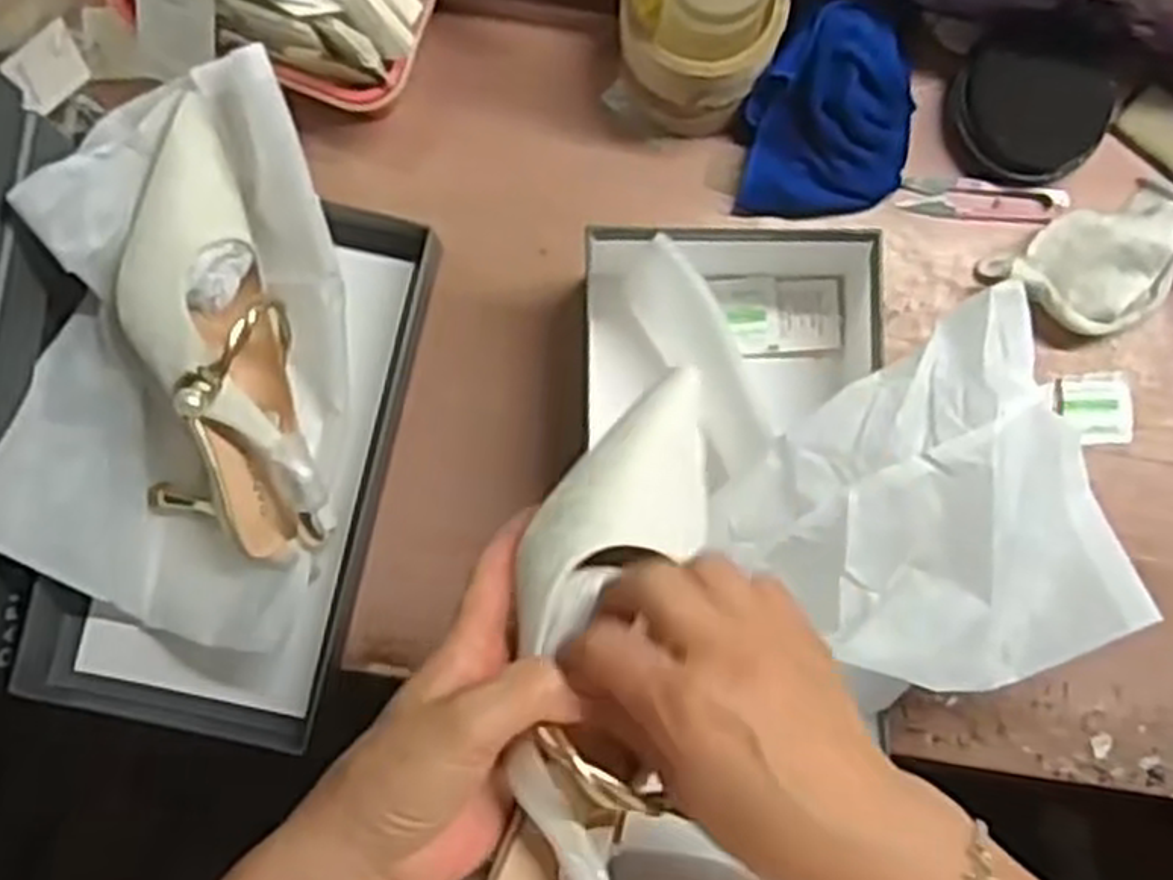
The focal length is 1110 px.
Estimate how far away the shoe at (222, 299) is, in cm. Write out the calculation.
Edge pixels: (181, 89), (280, 564)
Physical span across the view ≈ 26.3 cm
Apparent span = √((280 - 181)² + (564 - 89)²) = 485 px
Depth = focal length · physical span / apparent span = 1110 · 26.3 / 485 = 60.2 cm
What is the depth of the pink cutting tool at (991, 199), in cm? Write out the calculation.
Edge pixels: (897, 192), (1066, 209)
Physical span across the view ≈ 10.3 cm
Apparent span = √((1066 - 897)² + (209 - 192)²) = 170 px
Depth = focal length · physical span / apparent span = 1110 · 10.3 / 170 = 67.3 cm
